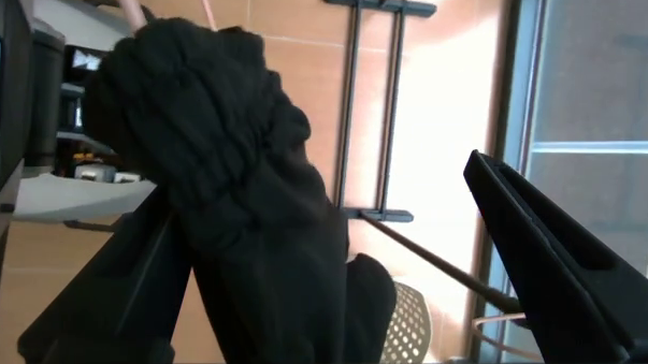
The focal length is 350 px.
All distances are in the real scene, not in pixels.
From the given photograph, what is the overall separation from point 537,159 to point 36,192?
1561 mm

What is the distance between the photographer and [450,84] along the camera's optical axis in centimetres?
128.0

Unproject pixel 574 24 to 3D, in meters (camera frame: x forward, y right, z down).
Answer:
(1.133, 0.824, -0.519)

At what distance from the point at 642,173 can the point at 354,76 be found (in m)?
0.854

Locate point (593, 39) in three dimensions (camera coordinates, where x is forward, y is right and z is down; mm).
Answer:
(1059, 828, -439)

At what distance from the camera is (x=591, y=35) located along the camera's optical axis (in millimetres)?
1068

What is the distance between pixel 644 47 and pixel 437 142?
600 mm

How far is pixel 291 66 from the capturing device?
117.3 cm

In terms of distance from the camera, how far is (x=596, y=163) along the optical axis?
1.030 m

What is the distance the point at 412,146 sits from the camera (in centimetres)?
127.8

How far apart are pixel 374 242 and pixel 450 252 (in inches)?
12.43

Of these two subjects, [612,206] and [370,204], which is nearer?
[612,206]

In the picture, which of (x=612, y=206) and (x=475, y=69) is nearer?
(x=612, y=206)

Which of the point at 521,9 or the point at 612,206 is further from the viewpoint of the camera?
the point at 521,9

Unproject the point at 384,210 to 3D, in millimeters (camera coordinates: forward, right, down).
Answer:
(1262, 220, 103)

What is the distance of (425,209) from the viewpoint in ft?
4.314

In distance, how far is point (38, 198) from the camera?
84.2 cm

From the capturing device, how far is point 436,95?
1.275 metres

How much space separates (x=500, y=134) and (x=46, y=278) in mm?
1683

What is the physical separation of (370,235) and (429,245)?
9.47 inches

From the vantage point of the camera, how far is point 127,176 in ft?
3.114
